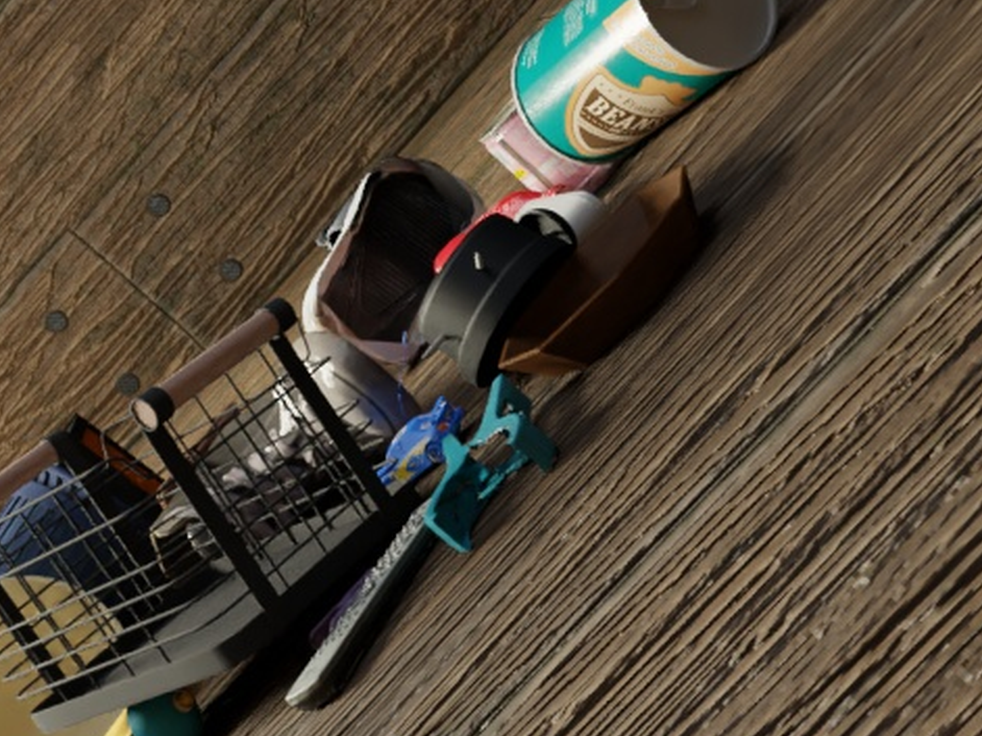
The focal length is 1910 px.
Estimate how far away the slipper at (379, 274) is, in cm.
142.7
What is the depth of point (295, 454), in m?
1.093
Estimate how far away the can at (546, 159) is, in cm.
126.3
